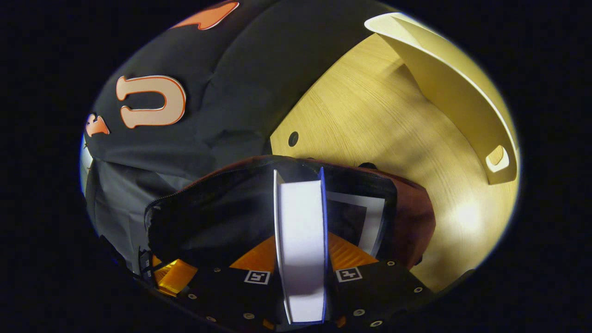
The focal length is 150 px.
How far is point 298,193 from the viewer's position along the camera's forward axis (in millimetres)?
124

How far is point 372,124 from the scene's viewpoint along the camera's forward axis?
0.269 meters

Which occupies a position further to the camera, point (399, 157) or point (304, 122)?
point (304, 122)

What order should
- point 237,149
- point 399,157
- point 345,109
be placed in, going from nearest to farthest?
point 399,157
point 345,109
point 237,149

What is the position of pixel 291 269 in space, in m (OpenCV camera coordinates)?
(-0.005, 0.089, 0.093)

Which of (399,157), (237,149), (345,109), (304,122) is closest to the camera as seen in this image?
(399,157)

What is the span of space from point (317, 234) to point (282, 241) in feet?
0.095

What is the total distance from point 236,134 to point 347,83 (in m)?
0.474

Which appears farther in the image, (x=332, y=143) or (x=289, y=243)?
(x=332, y=143)

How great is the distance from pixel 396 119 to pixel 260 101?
0.409 m

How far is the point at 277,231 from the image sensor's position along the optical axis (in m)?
0.109

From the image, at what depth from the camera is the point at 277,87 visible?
41.0 cm

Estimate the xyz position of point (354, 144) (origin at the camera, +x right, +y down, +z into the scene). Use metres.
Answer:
(0.124, -0.065, 0.303)

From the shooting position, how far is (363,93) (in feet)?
0.937

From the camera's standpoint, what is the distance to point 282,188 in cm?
12.7

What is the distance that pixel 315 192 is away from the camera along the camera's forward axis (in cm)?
12.3

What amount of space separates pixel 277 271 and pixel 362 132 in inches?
12.25

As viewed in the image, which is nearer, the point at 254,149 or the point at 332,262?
the point at 332,262

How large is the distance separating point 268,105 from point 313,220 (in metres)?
0.482

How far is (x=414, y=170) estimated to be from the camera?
19.4 cm

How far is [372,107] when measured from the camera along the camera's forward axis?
0.268m

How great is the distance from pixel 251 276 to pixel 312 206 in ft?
0.253

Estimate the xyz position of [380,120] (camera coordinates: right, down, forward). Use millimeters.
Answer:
(167, -115, 253)
